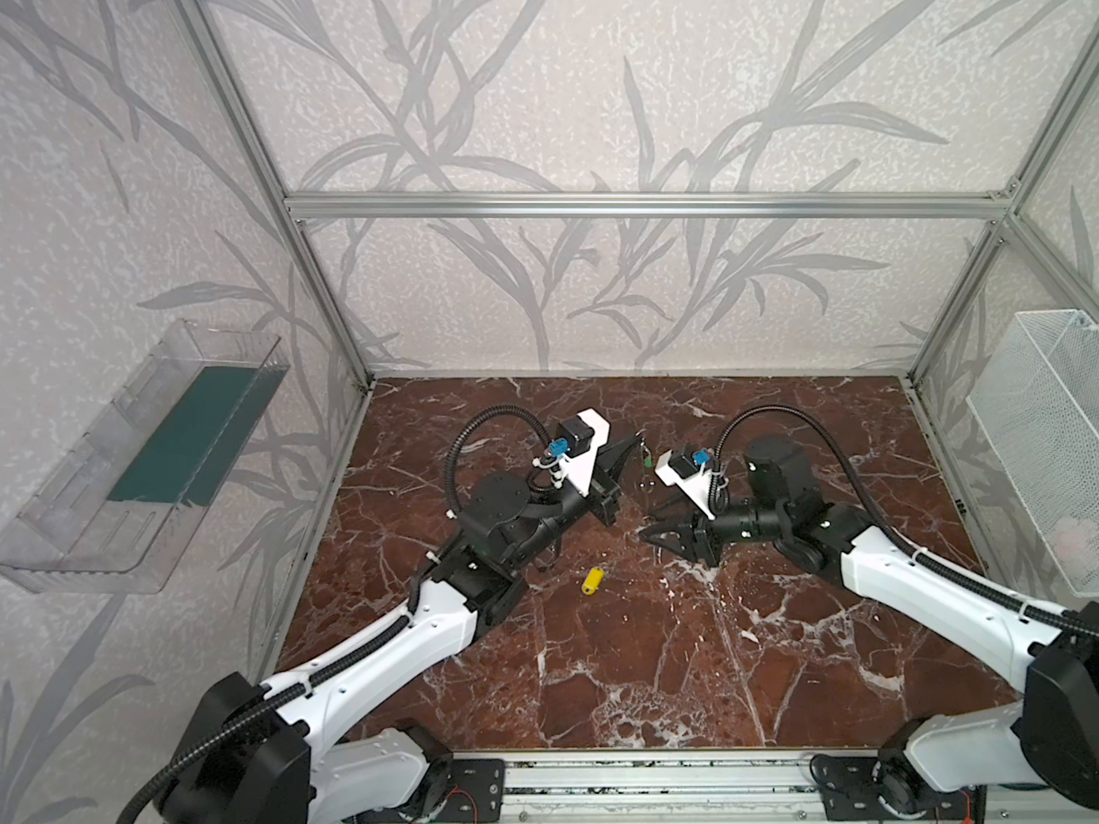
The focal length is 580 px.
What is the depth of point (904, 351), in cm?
124.7
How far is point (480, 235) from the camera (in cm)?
102.9
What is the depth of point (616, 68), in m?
0.83
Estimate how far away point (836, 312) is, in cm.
117.6
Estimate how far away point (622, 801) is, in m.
0.75
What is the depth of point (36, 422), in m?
0.58
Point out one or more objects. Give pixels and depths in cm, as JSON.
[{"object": "pink object in basket", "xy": [1077, 546], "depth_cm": 74.5}, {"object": "aluminium mounting rail", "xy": [591, 792], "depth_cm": 76.9}]
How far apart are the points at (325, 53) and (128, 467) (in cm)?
60.0
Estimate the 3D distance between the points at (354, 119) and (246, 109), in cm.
14.4
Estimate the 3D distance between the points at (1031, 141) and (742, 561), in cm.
79.7
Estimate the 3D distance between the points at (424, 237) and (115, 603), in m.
0.69
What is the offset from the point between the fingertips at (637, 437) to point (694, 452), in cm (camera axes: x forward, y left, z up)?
-2.1, -6.5, -1.7
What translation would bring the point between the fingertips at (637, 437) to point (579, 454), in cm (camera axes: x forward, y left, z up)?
-10.9, 6.4, -1.5
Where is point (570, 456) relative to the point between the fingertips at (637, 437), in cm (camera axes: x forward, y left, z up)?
-11.0, 7.2, -1.7
